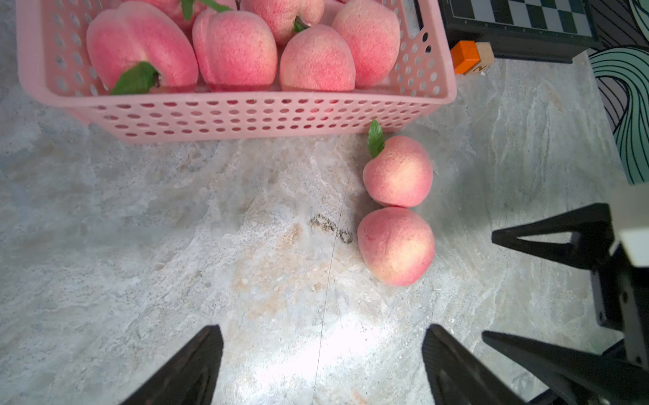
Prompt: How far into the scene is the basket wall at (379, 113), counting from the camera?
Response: About 24.5 centimeters.

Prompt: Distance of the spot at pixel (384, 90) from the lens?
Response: Around 30.6 centimeters.

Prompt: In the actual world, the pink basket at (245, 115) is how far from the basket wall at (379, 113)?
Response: Estimated: 13.8 centimeters.

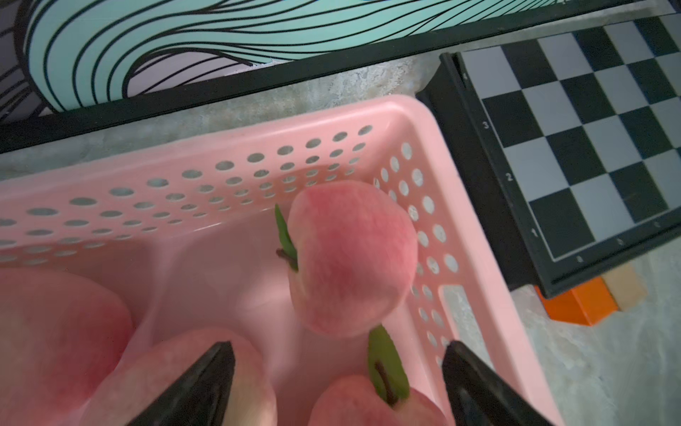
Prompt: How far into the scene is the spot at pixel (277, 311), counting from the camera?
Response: About 17.1 centimeters.

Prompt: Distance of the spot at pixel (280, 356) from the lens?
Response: Around 16.3 centimeters.

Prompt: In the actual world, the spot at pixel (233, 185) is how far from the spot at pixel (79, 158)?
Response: Estimated: 14.0 centimeters.

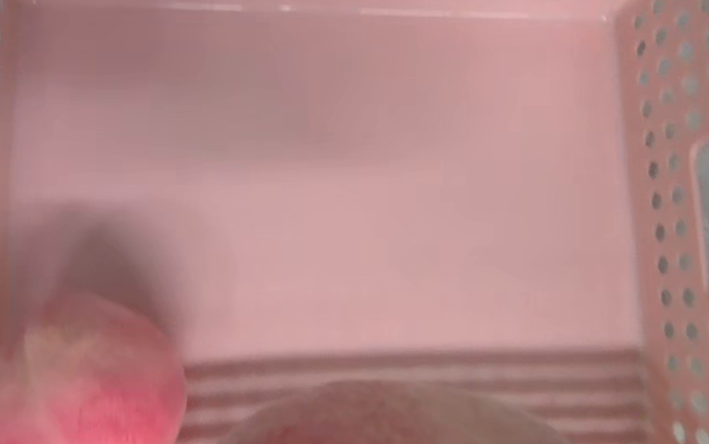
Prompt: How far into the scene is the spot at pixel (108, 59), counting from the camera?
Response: About 28.2 centimeters.

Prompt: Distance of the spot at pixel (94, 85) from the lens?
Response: Around 27.9 centimeters.

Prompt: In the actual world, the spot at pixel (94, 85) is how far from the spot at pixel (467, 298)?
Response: Estimated: 21.1 centimeters.

